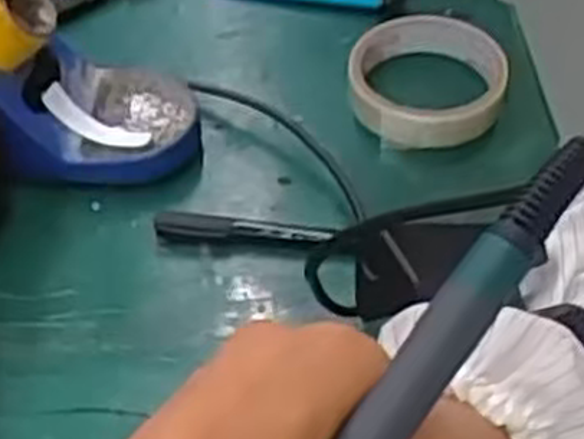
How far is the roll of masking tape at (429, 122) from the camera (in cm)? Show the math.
Edges: (347, 82), (509, 82)
Physical size ≈ 9.1 cm
Apparent size = 509 − 347 = 162 px
Focal length ≈ 1080 px
Distance from the camera = focal length × physical size ÷ apparent size = 1080 × 9.1 ÷ 162 = 60.7 cm
